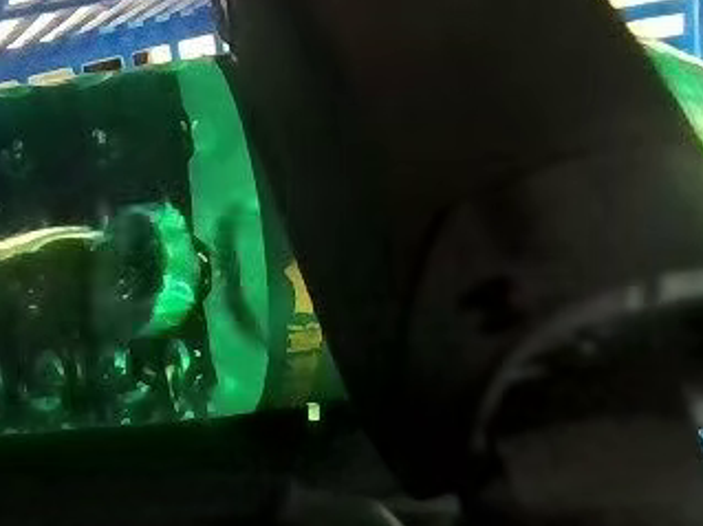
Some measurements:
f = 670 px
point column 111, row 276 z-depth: 78 millimeters
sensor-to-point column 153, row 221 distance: 80 millimeters
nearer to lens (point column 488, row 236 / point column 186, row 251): Point column 488, row 236
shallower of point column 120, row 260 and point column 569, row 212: Point column 569, row 212
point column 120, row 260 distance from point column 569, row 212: 50 millimeters
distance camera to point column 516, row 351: 57 millimeters
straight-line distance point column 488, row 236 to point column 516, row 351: 9 millimeters
